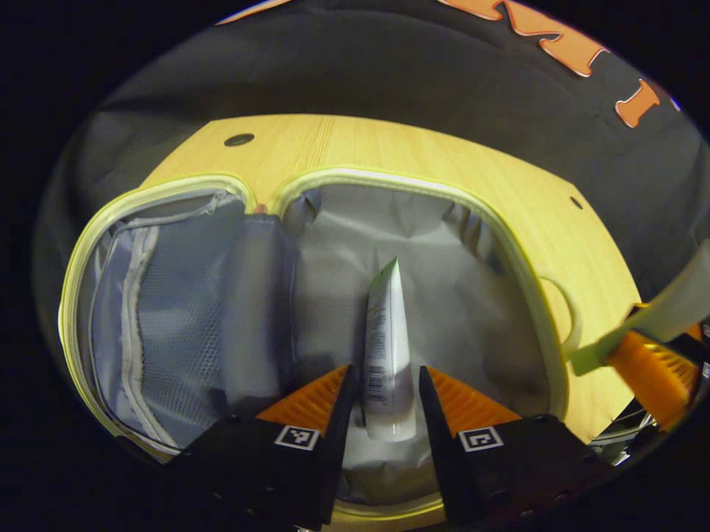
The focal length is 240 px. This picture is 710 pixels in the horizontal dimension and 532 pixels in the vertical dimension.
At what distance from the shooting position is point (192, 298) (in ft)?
0.47

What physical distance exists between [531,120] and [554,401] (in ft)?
2.08

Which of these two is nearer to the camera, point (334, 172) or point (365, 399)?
point (365, 399)

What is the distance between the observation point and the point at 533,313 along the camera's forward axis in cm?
15.4

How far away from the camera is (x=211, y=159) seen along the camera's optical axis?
1.002 ft

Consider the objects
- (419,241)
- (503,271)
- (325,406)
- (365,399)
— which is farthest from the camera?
(419,241)

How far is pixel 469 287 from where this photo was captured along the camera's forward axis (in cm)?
21.7

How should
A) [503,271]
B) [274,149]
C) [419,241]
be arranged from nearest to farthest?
[503,271] < [419,241] < [274,149]

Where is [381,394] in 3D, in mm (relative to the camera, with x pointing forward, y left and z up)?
(119, -13, -85)

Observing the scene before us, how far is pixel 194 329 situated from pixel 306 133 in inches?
15.91

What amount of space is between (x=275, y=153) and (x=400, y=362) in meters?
0.37

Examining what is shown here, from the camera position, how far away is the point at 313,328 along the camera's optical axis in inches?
7.06

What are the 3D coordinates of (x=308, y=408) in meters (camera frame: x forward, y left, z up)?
(0.089, 0.024, -0.073)

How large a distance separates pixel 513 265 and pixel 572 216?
0.49 metres

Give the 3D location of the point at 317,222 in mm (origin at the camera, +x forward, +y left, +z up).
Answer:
(227, 37, 49)

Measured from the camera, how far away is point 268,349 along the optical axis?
11.8 centimetres

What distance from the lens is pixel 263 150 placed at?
0.33 meters

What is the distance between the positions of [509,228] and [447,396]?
0.19 metres

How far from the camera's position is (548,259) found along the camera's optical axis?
0.29m

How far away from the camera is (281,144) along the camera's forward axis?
34.2cm

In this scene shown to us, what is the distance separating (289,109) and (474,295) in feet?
1.73

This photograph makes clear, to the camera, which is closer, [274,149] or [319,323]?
[319,323]

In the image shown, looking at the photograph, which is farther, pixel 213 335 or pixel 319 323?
pixel 319 323
